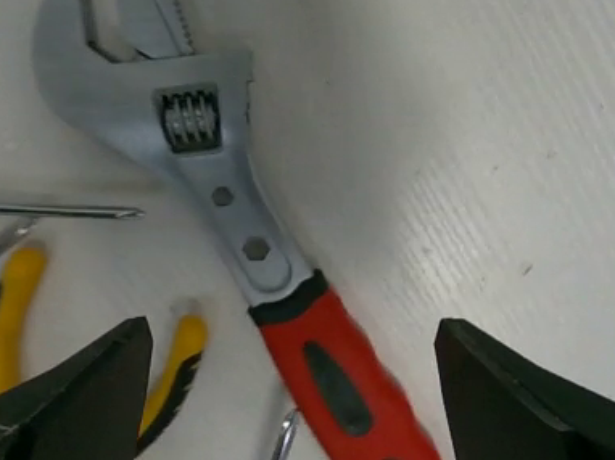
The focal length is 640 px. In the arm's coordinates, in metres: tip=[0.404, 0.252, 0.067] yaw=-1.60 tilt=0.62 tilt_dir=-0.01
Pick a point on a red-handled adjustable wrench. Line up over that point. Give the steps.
Red-handled adjustable wrench: pixel (171, 110)
Spot straight below the gripper: (295, 256)
Offset right in the image ≈ -0.038 m
Offset up in the image ≈ 0.050 m
Image right, in the arm's axes = (cos(yaw), sin(yaw)) = (cos(-1.60), sin(-1.60)) = (-0.029, -1.000)
Image up, in the arm's axes = (-sin(yaw), cos(yaw)) = (1.000, -0.029)
Move = offset right × image right + offset up × image up = -0.038 × (-0.029, -1.000) + 0.050 × (1.000, -0.029) = (0.051, 0.037) m
New position = tip + move = (0.404, 0.252) + (0.051, 0.037) = (0.455, 0.289) m
Length of the move = √(0.051² + 0.037²) = 0.063 m
Lined up before moving (within 0.02 m)? 0.063 ≥ 0.02, so no
